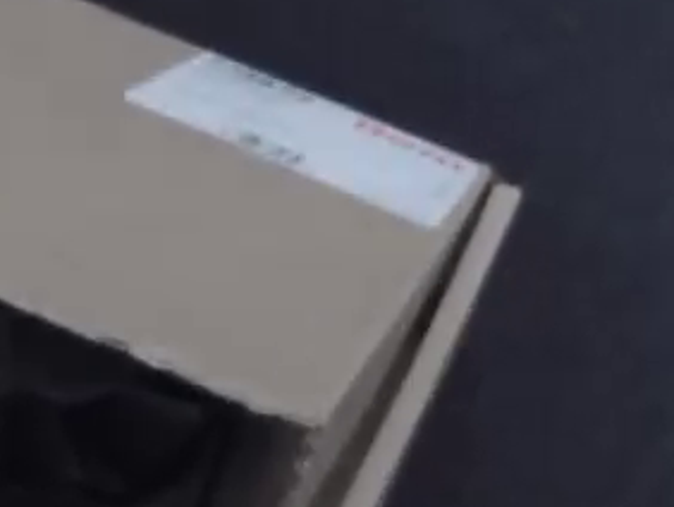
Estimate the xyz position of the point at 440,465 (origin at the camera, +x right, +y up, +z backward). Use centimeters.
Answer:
(2.9, -5.9, -36.2)

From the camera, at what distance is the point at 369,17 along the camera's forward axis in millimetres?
416

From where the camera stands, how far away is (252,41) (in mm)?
412

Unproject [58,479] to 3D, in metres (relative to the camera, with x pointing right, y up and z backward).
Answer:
(-0.073, -0.060, -0.336)

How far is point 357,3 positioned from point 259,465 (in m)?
0.153

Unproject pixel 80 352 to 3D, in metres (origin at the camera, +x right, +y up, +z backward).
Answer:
(-0.066, -0.026, -0.335)

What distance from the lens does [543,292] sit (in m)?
0.382

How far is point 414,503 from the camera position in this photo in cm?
35.8

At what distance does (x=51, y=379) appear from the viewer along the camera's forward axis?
337mm

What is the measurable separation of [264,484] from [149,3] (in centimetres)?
16.1

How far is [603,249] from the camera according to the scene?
387 mm

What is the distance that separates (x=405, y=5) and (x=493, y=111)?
4.6cm

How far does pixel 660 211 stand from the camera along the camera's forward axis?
1.286 ft

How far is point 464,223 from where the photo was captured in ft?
0.941

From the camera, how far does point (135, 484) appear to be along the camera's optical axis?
0.335m

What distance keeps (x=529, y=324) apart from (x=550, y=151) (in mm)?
56
